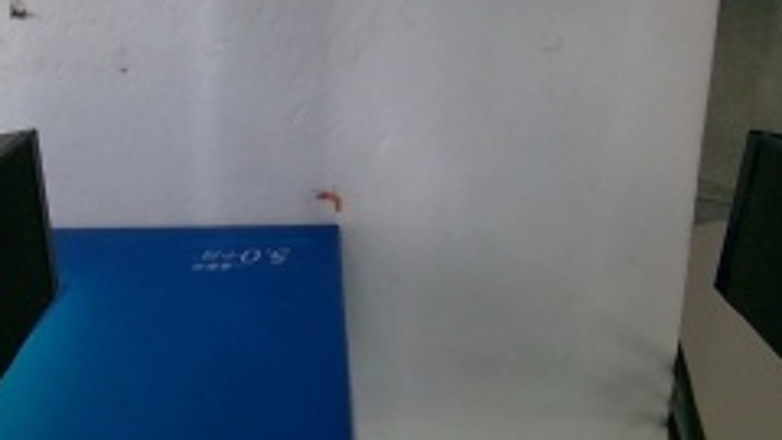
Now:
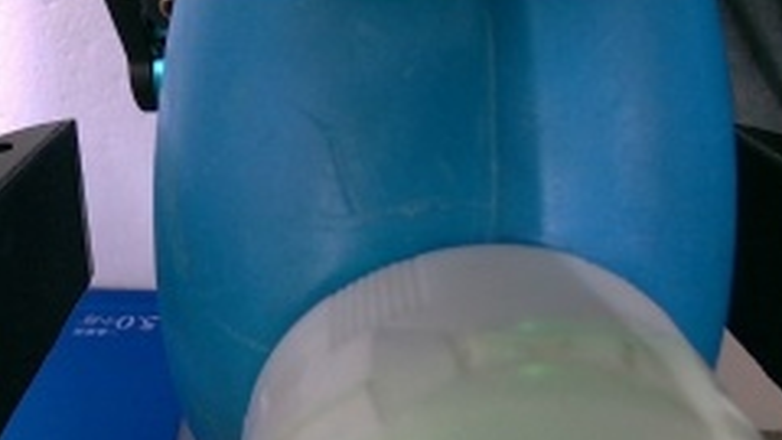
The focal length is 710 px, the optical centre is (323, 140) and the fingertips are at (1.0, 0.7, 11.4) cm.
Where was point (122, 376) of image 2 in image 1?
[261, 307]
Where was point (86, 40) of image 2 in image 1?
out of view
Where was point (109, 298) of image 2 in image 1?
[227, 234]
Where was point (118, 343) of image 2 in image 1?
[247, 275]
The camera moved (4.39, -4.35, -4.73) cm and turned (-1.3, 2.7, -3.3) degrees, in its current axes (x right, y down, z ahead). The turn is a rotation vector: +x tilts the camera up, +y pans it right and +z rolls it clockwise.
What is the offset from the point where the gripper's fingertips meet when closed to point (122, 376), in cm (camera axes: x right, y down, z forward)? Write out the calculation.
In image 1: (261, 307)
Lens distortion: small
With the camera's turn undone = (261, 307) rotated by (1.3, -2.7, 3.3) degrees = (218, 286)
Shift in x = 218 - 122 = 96 px
Pixels from centre = 218 - 323 = -105 px
Depth = (focal length * move right - pixels from centre * move ahead) / shift = (710 * 4.39 - (-105) * (-4.73)) / 96 = (3116.9 - 496.65) / 96 = 2620.25 / 96 = 27.3 cm
Right of the camera = (x - centre x) * depth / focal length = (122 - 323) * 27.3 / 710 = -7.7 cm
Down from the camera = (y - centre y) * depth / focal length = (376 - 140) * 27.3 / 710 = 9.1 cm
From the fingertips = (right, down, depth) - fingertips = (-7.7, 9.1, 27.3) - (1.0, 0.7, 11.4) = (-8.7, 8.4, 15.9) cm
Between the fingers? no
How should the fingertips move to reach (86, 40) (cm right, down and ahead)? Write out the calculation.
In image 1: out of view, so can't triangulate
Depth ~ 29.2 cm
Right of the camera = (x - centre x) * depth / focal length = (86 - 323) * 29.2 / 710 = -9.7 cm
Down from the camera = (y - centre y) * depth / focal length = (40 - 140) * 29.2 / 710 = -4.1 cm
From the fingertips = (right, down, depth) - fingertips = (-9.7, -4.1, 29.2) - (1.0, 0.7, 11.4) = (-10.7, -4.8, 17.8) cm
Between the fingers? no
